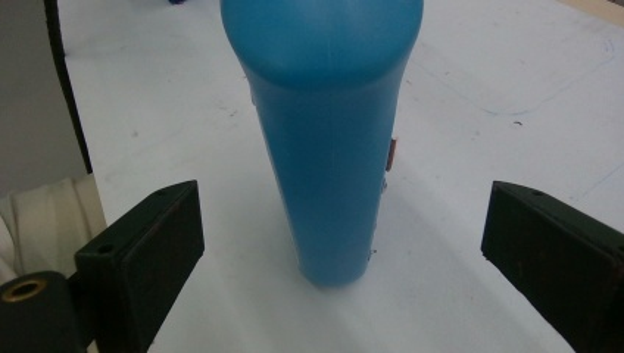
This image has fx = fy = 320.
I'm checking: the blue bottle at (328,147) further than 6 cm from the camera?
Yes
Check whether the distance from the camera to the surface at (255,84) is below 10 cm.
Yes
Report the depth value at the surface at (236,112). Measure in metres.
0.290
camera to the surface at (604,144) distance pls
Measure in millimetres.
240
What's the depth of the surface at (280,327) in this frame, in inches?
7.3
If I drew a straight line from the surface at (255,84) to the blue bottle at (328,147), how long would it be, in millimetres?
27
